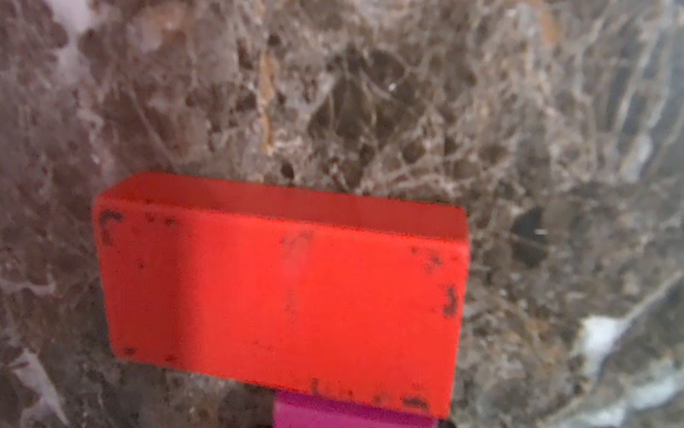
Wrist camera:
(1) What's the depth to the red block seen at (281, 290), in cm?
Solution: 7.7 cm.
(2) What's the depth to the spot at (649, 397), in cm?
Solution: 8.5 cm.
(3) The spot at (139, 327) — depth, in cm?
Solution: 8.6 cm.
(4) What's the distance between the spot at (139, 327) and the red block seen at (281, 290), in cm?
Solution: 2.9 cm.
